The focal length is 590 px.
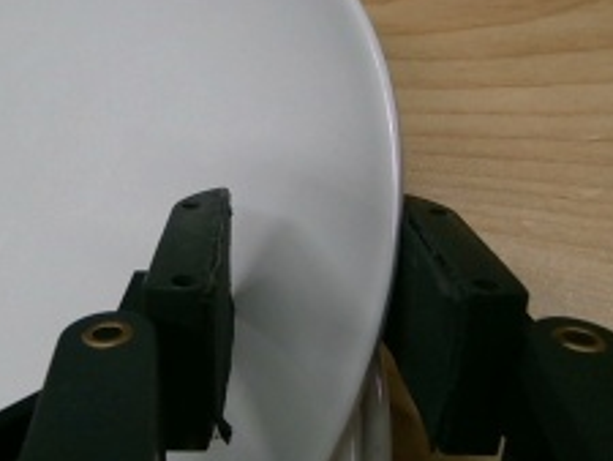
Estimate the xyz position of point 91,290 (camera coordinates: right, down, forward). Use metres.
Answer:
(-0.055, 0.015, 0.146)

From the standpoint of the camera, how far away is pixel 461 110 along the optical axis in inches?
6.00

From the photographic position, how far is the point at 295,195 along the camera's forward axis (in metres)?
0.115

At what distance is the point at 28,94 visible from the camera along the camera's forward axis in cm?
17.2

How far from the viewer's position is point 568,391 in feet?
0.210

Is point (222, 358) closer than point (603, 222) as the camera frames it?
Yes

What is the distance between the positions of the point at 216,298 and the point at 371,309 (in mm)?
26

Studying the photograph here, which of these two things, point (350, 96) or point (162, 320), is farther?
point (350, 96)

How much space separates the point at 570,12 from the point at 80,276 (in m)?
0.146

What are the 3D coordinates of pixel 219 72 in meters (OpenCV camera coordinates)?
(-0.022, -0.040, 0.148)

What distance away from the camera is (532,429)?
69mm

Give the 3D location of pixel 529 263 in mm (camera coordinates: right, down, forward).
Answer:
(46, 7, 127)

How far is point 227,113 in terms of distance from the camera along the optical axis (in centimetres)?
14.3

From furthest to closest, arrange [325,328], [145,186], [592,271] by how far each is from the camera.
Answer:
1. [145,186]
2. [592,271]
3. [325,328]

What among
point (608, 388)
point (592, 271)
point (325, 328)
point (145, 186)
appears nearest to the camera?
point (608, 388)

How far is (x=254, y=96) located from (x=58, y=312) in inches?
2.92

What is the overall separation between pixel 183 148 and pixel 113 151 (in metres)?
0.025

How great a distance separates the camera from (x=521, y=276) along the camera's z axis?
4.94 inches

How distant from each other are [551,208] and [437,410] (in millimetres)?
70

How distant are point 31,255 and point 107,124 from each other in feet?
0.140

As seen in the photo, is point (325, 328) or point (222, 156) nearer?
point (325, 328)

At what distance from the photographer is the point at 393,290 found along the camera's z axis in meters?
0.092

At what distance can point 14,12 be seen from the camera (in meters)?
0.176
